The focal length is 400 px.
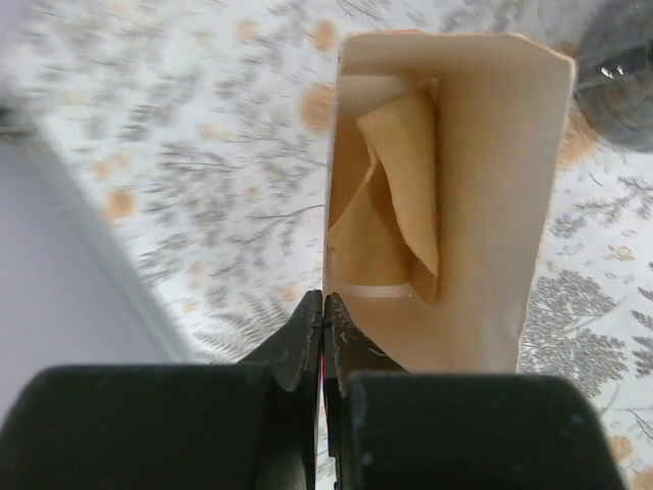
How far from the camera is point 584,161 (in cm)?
28.1

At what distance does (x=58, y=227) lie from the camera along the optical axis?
0.448 m

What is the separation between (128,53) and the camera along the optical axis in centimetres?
35.6

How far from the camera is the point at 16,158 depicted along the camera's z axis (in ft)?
1.465

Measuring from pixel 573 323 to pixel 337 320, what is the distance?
0.275 metres

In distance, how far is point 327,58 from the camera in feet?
1.025

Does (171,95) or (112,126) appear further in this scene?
(112,126)

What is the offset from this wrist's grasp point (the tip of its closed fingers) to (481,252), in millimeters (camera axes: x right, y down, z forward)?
(63, -18, 10)

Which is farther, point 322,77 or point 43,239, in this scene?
point 43,239

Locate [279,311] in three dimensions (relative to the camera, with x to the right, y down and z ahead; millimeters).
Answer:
(-45, 59, 371)

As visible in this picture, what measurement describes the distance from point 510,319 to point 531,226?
3.3cm

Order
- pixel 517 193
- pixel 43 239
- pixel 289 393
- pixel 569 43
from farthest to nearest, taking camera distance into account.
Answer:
pixel 43 239 > pixel 569 43 > pixel 517 193 > pixel 289 393

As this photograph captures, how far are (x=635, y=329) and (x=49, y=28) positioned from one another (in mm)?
566

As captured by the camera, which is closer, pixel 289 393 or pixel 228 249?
pixel 289 393

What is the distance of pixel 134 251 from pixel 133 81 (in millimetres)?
162

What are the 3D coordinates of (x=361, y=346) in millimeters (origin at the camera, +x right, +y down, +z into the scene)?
(8, 22, 91)

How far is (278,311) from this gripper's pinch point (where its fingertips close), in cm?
23.0

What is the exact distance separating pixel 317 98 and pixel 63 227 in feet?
1.106

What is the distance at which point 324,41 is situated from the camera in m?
0.310

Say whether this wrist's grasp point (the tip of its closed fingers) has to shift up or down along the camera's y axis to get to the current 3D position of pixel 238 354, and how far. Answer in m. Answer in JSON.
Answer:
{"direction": "down", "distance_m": 0.085}

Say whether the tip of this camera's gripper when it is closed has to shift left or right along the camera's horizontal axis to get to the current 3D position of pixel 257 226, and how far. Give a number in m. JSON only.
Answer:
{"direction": "left", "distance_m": 0.061}

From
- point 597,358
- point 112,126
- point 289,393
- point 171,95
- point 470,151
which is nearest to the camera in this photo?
point 289,393

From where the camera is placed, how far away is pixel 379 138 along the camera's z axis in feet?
0.641

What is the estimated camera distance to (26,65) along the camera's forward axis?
1.268 ft

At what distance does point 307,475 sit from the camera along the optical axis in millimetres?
74

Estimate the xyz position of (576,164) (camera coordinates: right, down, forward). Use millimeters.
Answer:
(179, -60, 283)

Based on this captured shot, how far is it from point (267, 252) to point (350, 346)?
10.92 inches
